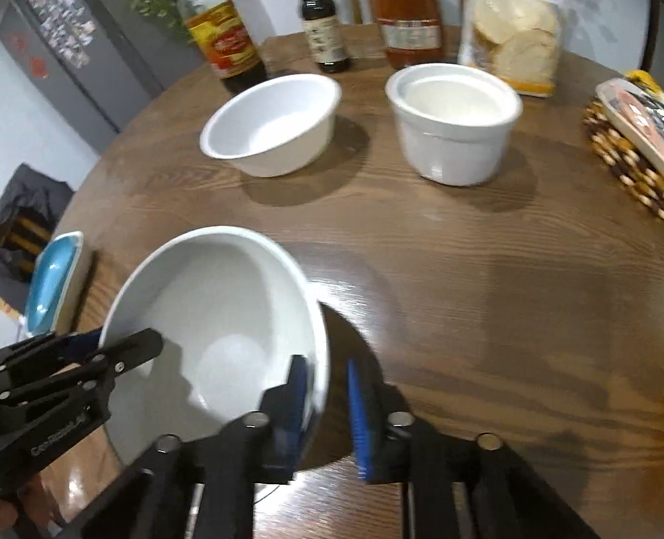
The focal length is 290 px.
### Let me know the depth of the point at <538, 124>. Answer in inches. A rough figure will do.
8

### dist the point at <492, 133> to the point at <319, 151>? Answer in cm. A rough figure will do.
13

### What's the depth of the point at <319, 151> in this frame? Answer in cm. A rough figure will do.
22

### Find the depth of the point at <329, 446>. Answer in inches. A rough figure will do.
5

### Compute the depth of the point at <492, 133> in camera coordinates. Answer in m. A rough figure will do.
0.14

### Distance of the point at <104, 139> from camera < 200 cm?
yes

